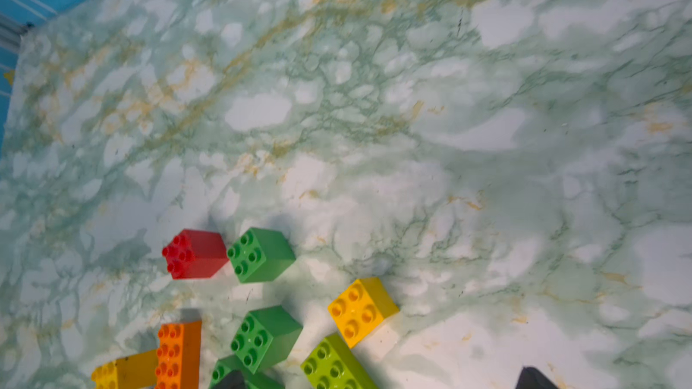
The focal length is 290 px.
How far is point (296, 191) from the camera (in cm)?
27.1
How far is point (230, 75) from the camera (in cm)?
31.9
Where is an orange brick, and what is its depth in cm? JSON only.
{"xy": [178, 353], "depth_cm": 27.1}
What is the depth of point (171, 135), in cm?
34.0
